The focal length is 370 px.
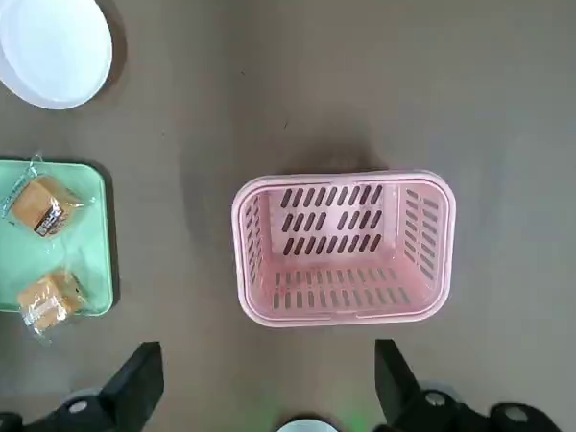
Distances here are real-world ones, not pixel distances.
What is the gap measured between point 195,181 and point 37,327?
0.35 meters

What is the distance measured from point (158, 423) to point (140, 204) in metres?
0.44

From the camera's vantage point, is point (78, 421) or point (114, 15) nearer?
point (78, 421)

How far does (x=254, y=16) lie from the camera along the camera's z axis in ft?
1.75

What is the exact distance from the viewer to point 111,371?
0.69m

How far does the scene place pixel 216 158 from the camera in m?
0.59

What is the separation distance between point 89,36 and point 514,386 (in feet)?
3.05

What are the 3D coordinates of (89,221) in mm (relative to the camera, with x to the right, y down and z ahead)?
(-329, 9, 618)

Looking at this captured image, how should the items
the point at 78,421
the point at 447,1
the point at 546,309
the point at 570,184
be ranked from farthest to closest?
the point at 546,309, the point at 570,184, the point at 447,1, the point at 78,421

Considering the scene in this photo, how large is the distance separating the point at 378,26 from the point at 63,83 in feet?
1.56

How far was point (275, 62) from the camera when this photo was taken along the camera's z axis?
0.55 meters

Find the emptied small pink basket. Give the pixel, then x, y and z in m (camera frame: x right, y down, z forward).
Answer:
(342, 250), at (0.091, 0.057, 0.623)

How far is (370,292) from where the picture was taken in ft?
1.76

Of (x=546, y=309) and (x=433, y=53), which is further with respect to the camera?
(x=546, y=309)

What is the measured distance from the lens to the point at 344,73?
1.804 ft

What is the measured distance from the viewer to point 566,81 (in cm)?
54.5

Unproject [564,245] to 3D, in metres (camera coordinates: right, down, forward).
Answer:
(0.463, 0.049, 0.611)

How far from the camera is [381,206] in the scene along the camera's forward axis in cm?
60.2
